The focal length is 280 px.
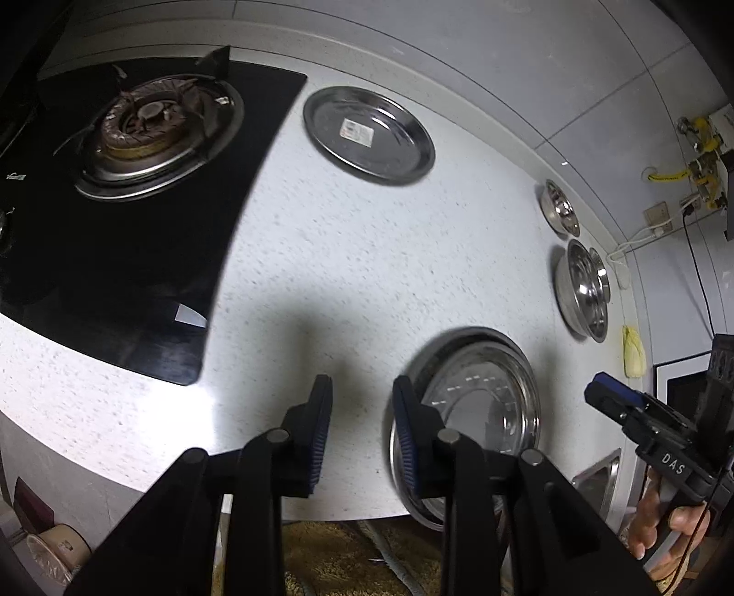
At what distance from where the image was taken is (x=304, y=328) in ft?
0.702

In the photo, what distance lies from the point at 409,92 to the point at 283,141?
25.0 cm

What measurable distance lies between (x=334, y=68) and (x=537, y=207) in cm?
42.6

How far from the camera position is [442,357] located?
0.793 ft

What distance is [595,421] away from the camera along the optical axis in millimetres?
384

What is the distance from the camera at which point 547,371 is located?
0.330m

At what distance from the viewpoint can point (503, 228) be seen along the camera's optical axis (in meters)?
0.356

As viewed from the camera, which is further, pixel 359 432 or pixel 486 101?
pixel 486 101

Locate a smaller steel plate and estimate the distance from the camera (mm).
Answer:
[367,135], 294 mm

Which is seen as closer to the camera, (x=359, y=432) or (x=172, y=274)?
(x=172, y=274)

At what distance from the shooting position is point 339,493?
7.49 inches

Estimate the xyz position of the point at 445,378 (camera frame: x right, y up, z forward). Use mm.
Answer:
(73, -62, 242)

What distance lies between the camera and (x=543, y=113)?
12.82 inches

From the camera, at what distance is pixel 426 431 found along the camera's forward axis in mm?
85

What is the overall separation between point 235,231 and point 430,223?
0.200 metres

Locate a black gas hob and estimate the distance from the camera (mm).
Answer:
[138,184], 167 mm

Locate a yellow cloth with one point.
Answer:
(634, 351)

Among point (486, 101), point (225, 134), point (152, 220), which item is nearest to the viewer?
point (152, 220)

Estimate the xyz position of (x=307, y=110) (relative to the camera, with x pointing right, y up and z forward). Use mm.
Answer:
(-61, 218, 250)

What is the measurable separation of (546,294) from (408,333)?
0.888 feet
